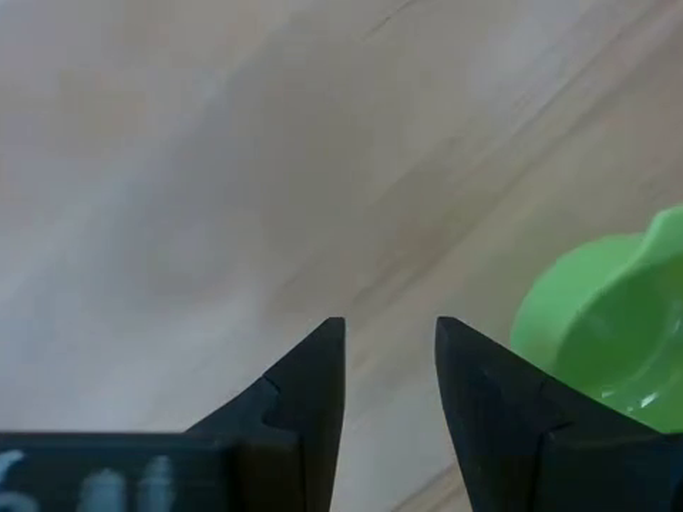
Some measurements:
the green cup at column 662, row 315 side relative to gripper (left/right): right
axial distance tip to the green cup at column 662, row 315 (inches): 0.4
